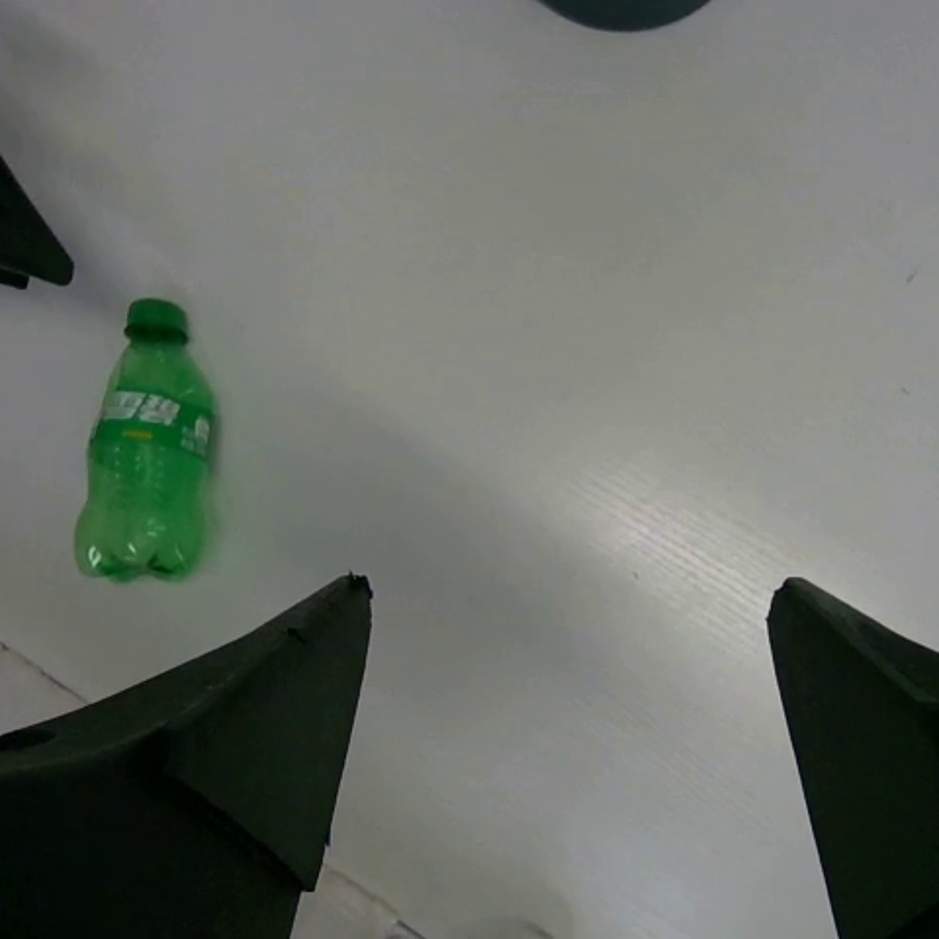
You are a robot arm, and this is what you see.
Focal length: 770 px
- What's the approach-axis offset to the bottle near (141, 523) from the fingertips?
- 164 millimeters or so.
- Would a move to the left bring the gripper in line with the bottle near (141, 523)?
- yes
